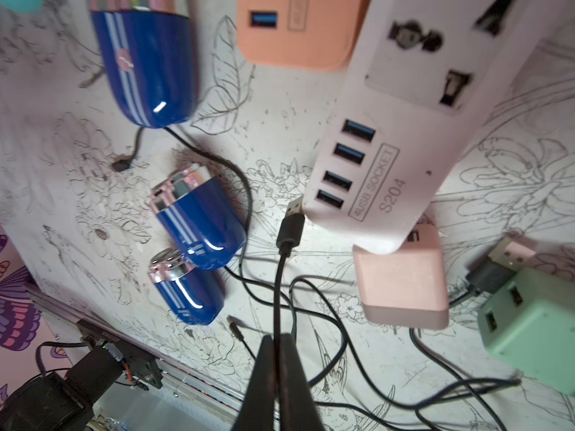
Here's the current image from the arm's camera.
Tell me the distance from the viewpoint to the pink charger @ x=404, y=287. Around 126 millimetres
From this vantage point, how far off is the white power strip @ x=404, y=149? Around 96 millimetres
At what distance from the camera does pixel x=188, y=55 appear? Around 133 millimetres
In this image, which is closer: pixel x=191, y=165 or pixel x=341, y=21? Pixel x=341, y=21
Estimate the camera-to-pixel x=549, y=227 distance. Around 116 millimetres
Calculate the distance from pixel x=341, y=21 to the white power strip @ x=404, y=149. Around 49 millimetres
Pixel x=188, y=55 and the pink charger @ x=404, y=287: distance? Around 165 millimetres
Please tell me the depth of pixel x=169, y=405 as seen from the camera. Around 425 millimetres
